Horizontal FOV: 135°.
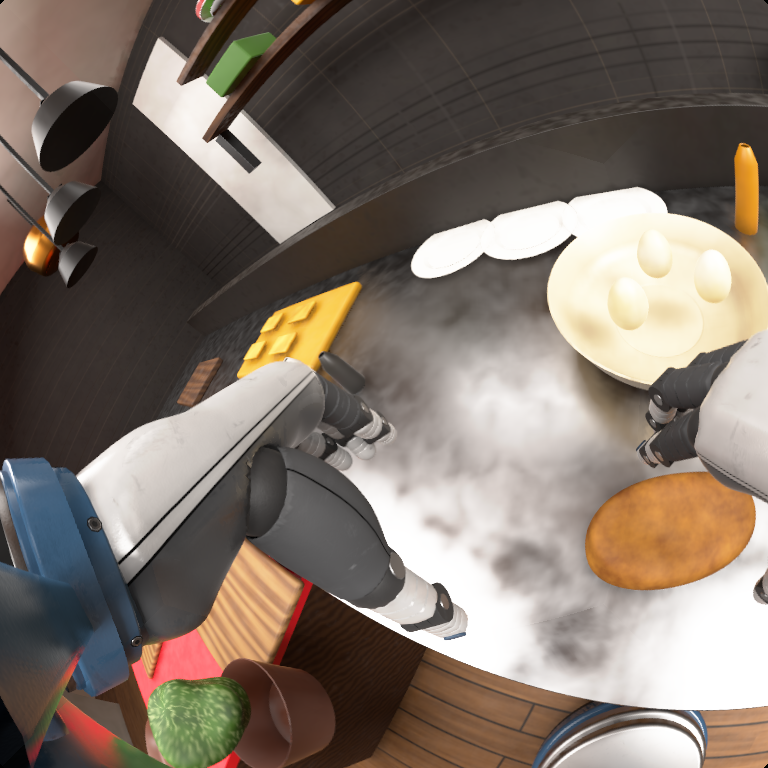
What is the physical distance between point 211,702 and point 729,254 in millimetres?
1042

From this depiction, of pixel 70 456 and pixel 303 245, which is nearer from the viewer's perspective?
pixel 303 245

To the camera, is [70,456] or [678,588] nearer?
[678,588]

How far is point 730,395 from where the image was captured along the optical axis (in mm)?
85

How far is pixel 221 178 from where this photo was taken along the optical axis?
205.2 cm

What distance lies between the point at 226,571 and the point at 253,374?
0.280 feet

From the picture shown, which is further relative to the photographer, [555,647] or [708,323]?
[708,323]

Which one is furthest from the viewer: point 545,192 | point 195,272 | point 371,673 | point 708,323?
point 195,272

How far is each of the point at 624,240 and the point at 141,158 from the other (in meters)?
3.696

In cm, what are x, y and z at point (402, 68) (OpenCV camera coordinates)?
(9.4, -160.2, 109.9)

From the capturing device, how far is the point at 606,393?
0.392 meters

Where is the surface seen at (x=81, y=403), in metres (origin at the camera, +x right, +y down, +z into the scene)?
(-3.221, 0.208, 2.404)

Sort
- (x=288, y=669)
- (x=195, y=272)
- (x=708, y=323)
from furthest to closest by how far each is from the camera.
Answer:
(x=195, y=272), (x=288, y=669), (x=708, y=323)

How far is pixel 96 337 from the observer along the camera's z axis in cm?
253.8

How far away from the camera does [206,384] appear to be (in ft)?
4.994

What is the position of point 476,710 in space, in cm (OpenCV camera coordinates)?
(36.3, 128.0, 77.8)

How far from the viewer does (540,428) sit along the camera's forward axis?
43.3cm

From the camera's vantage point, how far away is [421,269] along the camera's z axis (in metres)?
0.842

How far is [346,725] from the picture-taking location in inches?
28.00

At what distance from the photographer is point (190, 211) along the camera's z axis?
8.362ft

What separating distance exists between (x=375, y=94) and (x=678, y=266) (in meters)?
1.735

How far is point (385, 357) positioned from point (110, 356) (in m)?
3.568

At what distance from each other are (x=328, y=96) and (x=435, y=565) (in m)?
2.162
